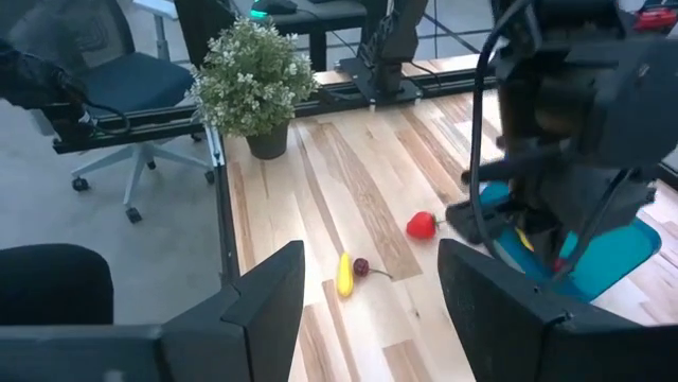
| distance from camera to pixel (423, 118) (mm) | 718 |
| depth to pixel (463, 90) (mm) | 797 |
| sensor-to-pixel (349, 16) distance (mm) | 1001 |
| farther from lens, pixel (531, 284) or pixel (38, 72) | pixel (38, 72) |
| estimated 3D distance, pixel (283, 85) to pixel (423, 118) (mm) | 335 |
